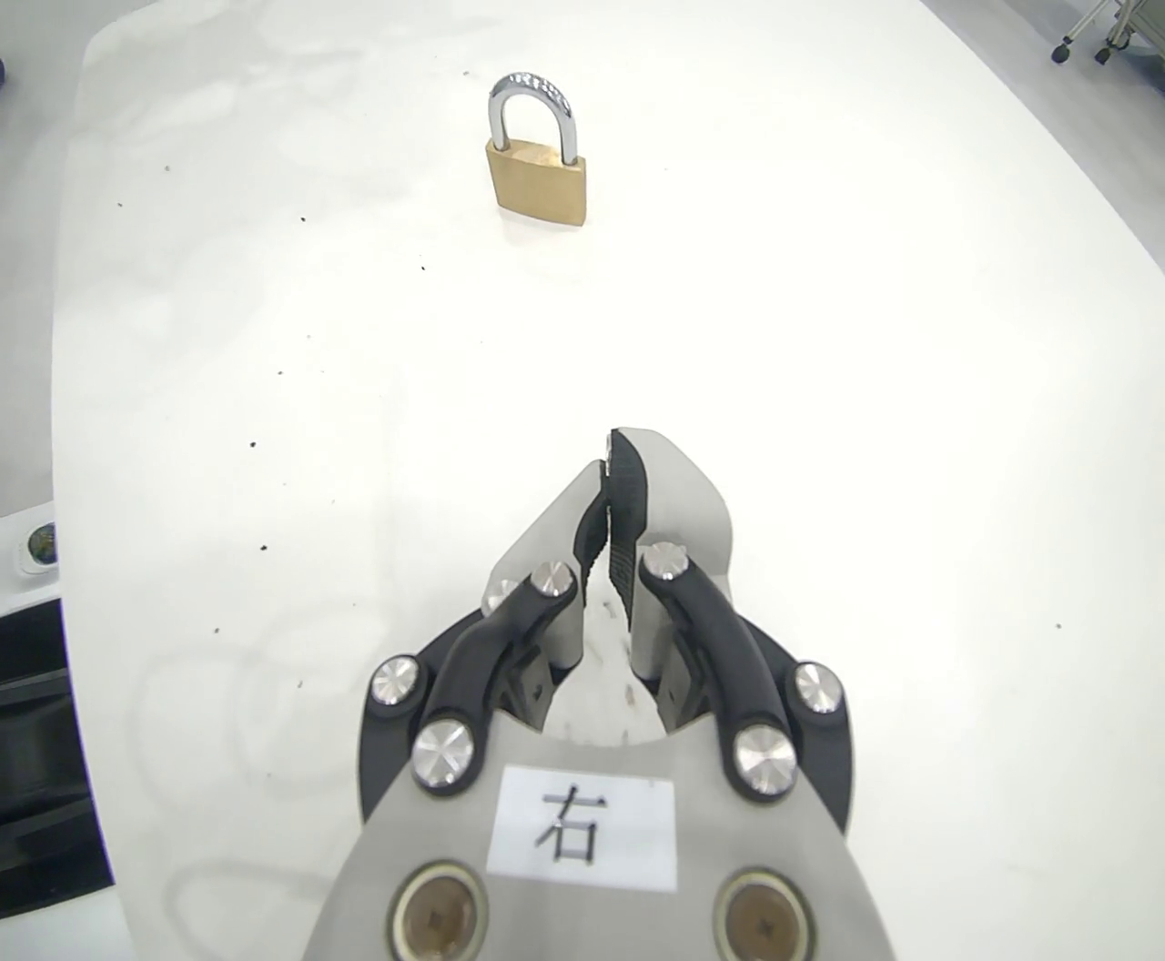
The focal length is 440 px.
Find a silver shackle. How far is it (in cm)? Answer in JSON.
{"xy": [511, 85], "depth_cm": 16.2}
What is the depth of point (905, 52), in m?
0.263
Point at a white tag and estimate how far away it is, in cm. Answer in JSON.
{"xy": [560, 825], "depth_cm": 5.0}
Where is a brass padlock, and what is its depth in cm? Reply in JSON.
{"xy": [535, 181], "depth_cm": 19.6}
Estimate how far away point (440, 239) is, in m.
0.208
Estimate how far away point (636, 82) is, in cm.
24.4
